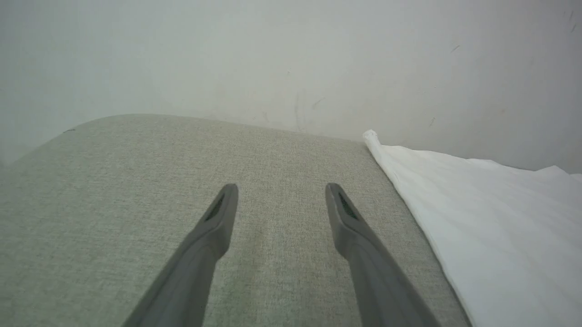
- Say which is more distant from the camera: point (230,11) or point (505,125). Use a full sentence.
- When point (230,11) and point (505,125) are compared by camera distance, the farther is point (505,125).
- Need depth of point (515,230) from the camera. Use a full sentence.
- Point (515,230) has a depth from the camera of 6.5 inches.
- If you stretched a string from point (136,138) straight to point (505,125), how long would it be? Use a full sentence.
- The distance separating point (136,138) and point (505,125) is roughly 24.3 inches.
